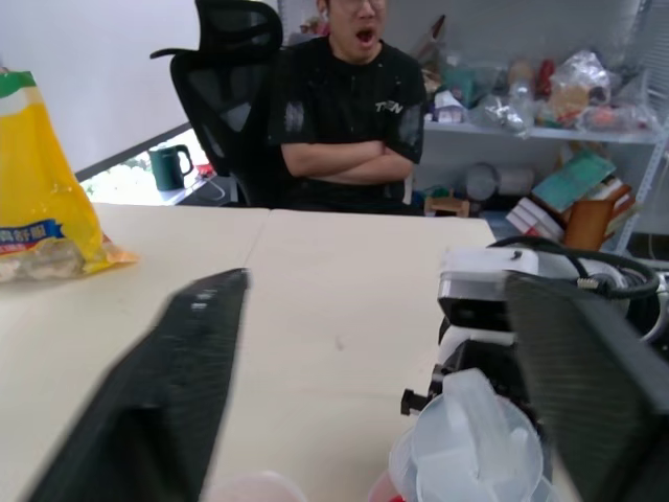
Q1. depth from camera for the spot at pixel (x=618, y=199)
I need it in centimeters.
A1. about 142.7 centimeters

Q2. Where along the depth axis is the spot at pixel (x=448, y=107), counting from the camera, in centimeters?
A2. about 148.8 centimeters

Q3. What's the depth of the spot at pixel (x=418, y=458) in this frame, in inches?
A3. about 6.3 inches

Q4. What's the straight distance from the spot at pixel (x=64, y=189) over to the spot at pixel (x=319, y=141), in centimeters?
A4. about 67.1 centimeters

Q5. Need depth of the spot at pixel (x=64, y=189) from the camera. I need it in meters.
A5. about 0.484 meters

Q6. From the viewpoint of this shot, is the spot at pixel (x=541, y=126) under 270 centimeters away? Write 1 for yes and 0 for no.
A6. 1

